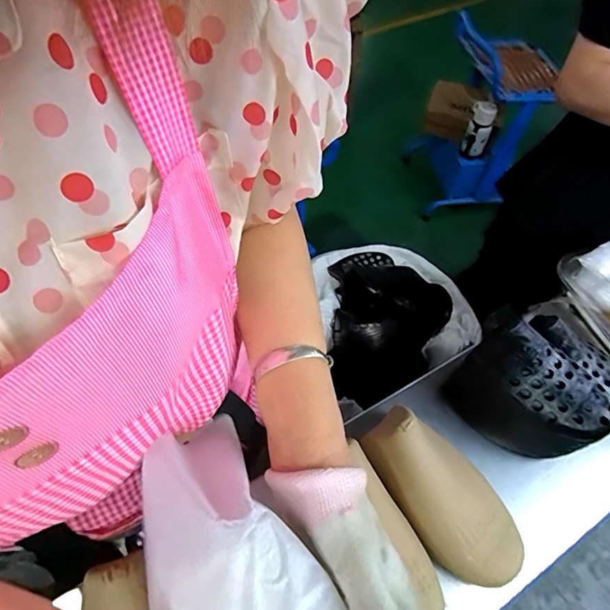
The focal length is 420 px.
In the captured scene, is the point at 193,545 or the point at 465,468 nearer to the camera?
the point at 193,545

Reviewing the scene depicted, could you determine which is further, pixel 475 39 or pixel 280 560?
pixel 475 39

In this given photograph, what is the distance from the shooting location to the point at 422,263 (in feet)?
3.175

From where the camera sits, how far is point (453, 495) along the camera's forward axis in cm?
44.4

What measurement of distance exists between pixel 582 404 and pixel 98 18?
51.9 centimetres

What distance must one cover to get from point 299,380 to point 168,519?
11.1cm

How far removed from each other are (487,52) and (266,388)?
142.8 centimetres

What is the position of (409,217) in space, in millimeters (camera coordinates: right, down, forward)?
(420, -356, 1721)

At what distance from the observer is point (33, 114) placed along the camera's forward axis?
0.449 ft

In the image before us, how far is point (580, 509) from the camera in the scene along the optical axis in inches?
27.05

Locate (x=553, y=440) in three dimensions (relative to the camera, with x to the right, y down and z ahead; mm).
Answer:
(274, 149, 486)

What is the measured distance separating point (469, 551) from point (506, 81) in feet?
4.527

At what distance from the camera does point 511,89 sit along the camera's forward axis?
1301 millimetres

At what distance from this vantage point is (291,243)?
0.333 metres

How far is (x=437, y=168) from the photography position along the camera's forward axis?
5.400 feet

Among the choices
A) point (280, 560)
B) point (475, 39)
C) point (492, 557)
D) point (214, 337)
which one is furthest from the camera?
point (475, 39)

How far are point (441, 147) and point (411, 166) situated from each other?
0.203 m

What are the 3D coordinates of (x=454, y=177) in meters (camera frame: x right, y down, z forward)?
(0.552, -0.472, 1.571)

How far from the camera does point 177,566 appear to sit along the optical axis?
0.758ft

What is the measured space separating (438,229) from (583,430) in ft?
4.198

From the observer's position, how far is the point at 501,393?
1.631ft

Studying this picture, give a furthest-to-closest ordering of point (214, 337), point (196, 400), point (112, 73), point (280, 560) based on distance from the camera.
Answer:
1. point (196, 400)
2. point (214, 337)
3. point (280, 560)
4. point (112, 73)

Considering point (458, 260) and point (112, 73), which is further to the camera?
point (458, 260)
